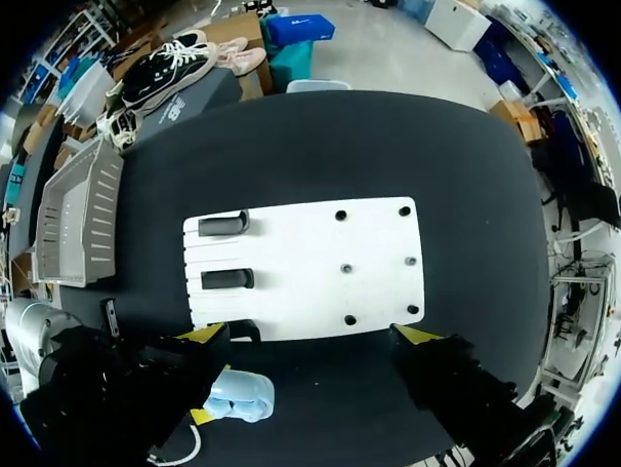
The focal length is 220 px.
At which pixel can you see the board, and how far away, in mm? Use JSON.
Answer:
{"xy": [306, 298], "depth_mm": 238}

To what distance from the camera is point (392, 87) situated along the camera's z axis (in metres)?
1.151

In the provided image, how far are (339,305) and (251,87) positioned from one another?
0.830 metres

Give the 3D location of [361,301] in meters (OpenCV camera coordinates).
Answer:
(0.059, 0.078, 0.237)

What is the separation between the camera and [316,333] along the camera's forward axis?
0.233 metres

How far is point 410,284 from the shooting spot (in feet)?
0.784

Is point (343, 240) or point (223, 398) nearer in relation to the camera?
point (223, 398)

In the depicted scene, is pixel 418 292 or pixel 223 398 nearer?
pixel 223 398

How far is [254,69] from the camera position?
55.9cm

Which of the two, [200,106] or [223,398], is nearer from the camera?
[223,398]

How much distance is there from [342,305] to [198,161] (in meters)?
0.275

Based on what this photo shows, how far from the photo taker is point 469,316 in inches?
9.43

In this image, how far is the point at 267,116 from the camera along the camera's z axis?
0.277 meters

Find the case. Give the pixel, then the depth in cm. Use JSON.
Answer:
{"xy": [240, 393], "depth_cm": 8.8}

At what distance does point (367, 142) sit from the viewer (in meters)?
0.270

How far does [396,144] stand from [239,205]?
9.00 inches

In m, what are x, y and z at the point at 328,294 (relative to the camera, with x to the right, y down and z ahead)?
(0.020, 0.069, 0.238)

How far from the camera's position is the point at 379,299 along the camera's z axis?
0.778 feet

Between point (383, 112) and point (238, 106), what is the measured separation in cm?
22.2
